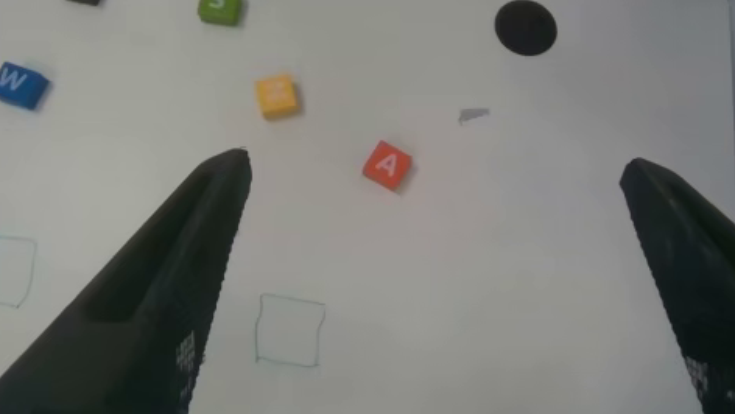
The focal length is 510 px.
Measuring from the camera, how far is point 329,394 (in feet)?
1.251

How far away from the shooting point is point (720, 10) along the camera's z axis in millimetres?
467

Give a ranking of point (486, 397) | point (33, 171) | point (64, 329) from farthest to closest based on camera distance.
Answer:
point (33, 171) > point (486, 397) > point (64, 329)

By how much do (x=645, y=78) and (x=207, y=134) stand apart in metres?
0.394

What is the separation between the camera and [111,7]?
44.9 centimetres

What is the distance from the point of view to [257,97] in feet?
1.370

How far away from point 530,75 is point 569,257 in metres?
0.166

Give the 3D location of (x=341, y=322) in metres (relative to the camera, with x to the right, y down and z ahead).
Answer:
(-0.019, 0.089, 0.393)

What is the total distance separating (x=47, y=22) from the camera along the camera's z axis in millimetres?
444

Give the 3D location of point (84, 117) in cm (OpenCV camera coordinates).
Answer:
(-23.2, -7.4, 42.5)

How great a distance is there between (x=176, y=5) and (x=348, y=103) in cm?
17.8

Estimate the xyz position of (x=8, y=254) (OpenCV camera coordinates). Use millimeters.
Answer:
(-273, 36, 399)

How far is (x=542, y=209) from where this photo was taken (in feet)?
1.371

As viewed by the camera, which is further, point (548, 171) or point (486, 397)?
point (548, 171)

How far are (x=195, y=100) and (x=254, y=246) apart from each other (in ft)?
0.446

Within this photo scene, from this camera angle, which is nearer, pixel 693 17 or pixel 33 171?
pixel 33 171

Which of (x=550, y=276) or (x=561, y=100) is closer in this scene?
(x=550, y=276)

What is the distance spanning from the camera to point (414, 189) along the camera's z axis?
41.9 centimetres

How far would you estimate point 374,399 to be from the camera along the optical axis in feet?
1.251

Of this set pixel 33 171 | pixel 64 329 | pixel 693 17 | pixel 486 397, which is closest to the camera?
pixel 64 329

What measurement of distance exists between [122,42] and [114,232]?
16.6 cm

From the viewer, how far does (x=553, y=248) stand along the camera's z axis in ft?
1.348

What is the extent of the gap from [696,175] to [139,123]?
0.481 metres
